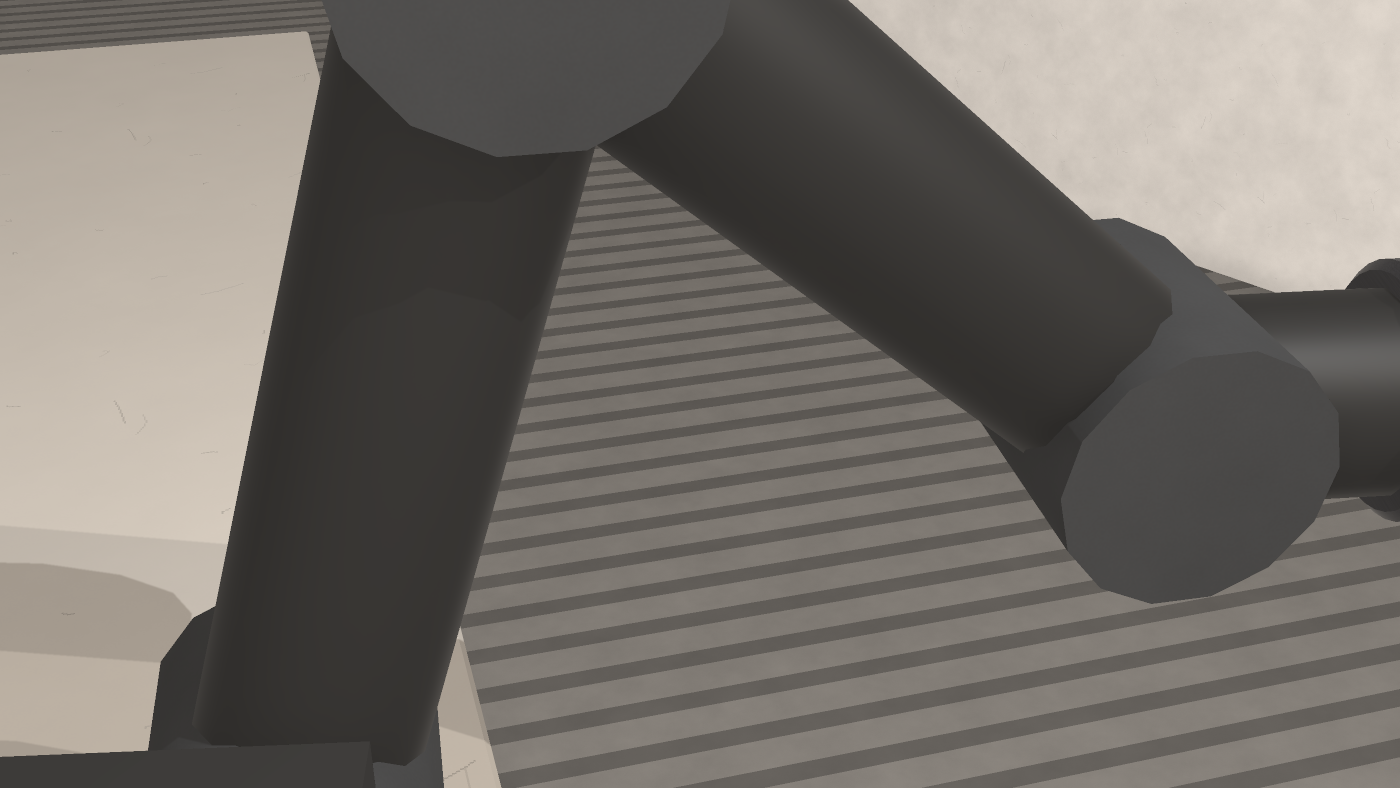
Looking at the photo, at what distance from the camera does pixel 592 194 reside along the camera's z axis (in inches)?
100.72

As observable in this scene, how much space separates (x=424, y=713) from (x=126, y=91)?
89.7 cm

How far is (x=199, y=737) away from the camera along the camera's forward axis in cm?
39.7

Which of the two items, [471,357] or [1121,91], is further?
[1121,91]

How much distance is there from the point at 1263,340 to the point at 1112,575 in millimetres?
72

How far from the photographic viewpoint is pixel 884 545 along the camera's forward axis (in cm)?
173.1

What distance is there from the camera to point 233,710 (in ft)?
1.261

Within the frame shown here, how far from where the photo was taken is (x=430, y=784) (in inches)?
16.14

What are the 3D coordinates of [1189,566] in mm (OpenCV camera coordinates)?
(130, 46, 432)

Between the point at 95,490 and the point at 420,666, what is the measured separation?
38.9cm

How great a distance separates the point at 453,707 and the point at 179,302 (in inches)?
14.98

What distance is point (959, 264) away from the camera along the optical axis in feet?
1.217

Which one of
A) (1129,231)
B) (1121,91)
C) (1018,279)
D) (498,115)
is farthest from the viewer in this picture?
(1121,91)

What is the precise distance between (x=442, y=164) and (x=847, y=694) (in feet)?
4.135

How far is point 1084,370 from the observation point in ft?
1.316

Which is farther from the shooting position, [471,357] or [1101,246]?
[1101,246]

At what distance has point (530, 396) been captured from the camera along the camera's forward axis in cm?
200.3

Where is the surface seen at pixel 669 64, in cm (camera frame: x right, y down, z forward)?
(-0.6, -6.2, 30.4)

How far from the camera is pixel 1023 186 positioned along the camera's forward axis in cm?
38.1

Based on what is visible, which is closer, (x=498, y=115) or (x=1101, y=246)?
(x=498, y=115)

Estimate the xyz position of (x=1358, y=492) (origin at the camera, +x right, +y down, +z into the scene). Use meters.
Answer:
(0.182, 0.027, 0.449)

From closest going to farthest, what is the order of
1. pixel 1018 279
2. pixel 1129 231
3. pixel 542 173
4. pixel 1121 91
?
pixel 542 173, pixel 1018 279, pixel 1129 231, pixel 1121 91

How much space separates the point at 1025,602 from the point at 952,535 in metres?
0.132
